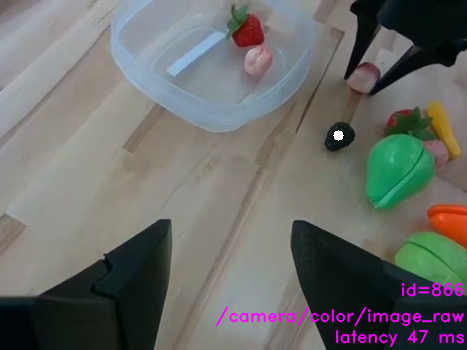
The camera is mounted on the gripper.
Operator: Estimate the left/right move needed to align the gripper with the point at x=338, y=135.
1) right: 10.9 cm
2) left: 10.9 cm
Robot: 1
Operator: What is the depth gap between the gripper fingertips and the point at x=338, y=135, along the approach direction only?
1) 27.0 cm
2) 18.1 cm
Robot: 2
